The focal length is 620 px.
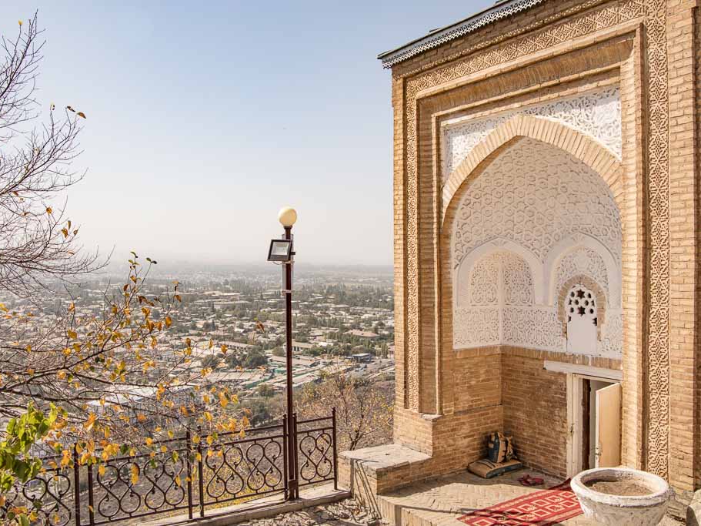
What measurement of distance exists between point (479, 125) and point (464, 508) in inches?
159

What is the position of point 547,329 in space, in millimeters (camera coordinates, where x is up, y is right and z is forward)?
(-794, 2364, 7487)

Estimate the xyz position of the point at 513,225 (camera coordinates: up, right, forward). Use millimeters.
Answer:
(455, 1971, 7538)

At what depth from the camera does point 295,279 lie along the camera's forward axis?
7.02 m

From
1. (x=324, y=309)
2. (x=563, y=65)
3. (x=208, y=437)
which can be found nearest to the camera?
(x=208, y=437)

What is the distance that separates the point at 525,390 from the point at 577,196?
245 centimetres

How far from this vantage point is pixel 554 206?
724 centimetres

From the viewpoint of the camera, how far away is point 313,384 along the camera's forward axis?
59.0 ft

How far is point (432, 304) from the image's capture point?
288 inches

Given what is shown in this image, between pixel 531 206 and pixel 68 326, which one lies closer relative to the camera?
pixel 68 326

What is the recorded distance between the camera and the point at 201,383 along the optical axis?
5.80 m

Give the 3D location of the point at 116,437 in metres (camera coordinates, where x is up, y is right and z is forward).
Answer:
(-1.40, -1.88, 5.03)

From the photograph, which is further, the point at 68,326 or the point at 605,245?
the point at 605,245

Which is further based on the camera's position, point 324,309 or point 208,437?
point 324,309

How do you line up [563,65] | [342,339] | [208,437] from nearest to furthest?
1. [208,437]
2. [563,65]
3. [342,339]

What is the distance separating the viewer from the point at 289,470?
22.1 ft

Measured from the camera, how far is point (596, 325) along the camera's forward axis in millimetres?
6940

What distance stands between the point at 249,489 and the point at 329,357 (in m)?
11.1

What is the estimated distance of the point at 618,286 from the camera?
6.65 m

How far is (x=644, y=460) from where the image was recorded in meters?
5.30

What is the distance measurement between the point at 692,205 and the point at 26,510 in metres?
5.41

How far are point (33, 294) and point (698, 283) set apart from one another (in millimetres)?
5368

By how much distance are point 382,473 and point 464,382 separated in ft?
5.10
